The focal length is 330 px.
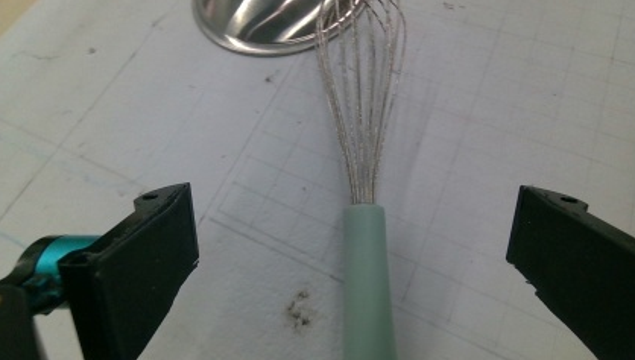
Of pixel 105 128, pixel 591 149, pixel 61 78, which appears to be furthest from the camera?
pixel 61 78

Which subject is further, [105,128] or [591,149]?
[105,128]

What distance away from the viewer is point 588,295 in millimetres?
69

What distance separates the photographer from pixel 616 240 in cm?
6.3

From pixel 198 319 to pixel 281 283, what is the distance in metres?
0.048

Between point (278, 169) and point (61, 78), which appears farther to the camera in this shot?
point (61, 78)

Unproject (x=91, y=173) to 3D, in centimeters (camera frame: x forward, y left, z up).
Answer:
(21.6, 14.9, 0.4)

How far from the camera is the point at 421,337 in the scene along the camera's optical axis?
0.162 m

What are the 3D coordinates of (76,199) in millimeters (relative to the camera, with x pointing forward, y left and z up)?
(209, 154, -13)

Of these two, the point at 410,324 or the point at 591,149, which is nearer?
the point at 410,324

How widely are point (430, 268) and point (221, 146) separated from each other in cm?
14.7

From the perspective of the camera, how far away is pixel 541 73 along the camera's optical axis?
0.701ft

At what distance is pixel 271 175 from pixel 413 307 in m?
0.109

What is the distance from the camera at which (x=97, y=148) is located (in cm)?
22.3

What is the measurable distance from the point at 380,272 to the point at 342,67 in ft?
0.470

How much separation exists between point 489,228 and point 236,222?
0.143 m

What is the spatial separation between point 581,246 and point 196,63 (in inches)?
9.84

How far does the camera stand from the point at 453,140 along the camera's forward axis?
0.201m

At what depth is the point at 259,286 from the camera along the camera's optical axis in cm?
17.9

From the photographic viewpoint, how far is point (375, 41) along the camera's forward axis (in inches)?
9.31

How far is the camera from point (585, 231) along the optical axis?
0.069 m

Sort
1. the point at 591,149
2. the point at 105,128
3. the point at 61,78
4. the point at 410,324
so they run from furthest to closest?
the point at 61,78
the point at 105,128
the point at 591,149
the point at 410,324

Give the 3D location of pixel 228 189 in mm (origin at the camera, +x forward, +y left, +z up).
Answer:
(203, 55, -6)
